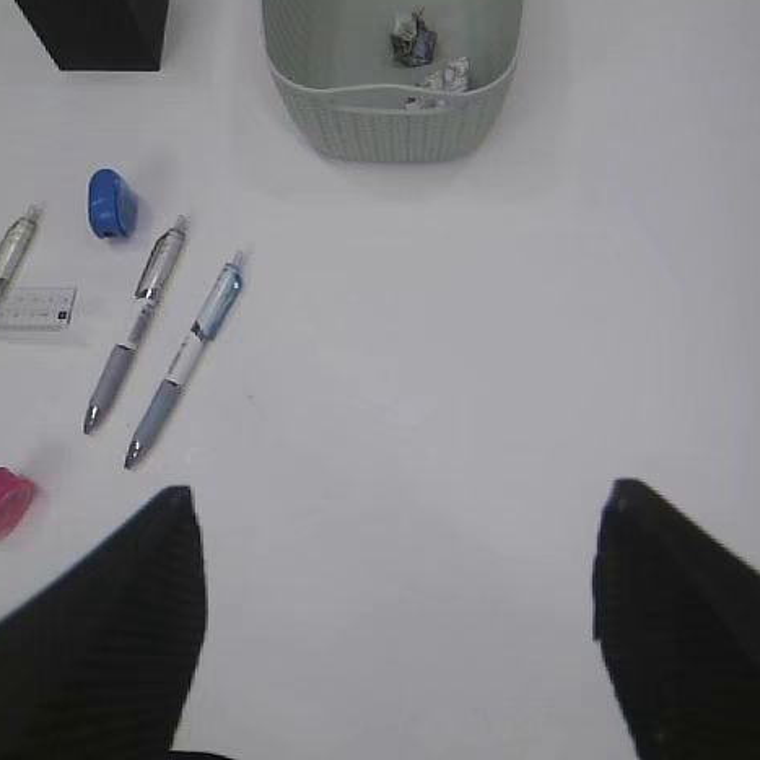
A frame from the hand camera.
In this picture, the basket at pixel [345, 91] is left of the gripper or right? Left.
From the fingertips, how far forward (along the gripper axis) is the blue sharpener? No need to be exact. Around 39 centimeters.
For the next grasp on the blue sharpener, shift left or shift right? Left.
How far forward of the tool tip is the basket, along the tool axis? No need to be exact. Around 36 centimeters.
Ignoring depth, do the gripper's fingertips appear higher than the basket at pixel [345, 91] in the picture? No.
